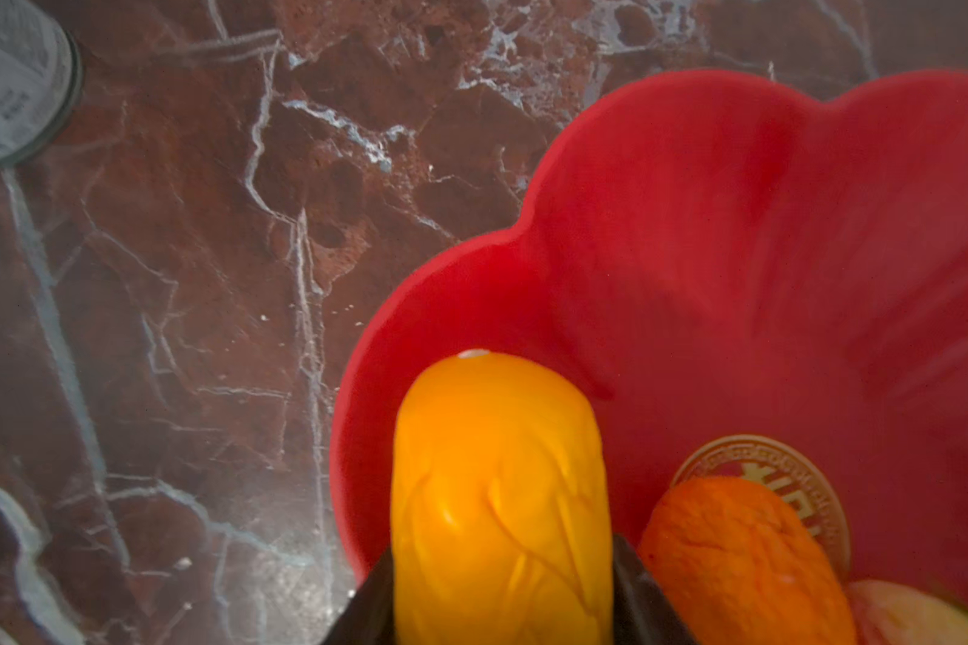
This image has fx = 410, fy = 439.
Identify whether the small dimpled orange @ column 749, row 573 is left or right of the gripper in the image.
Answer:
right
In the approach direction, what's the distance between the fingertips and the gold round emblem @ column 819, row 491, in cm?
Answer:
3.4
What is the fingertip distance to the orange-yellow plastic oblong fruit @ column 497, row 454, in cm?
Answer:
4.0
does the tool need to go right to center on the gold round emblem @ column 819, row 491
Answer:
Yes.
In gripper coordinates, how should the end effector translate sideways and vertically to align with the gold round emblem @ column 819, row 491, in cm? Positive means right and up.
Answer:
[10.7, -2.3]
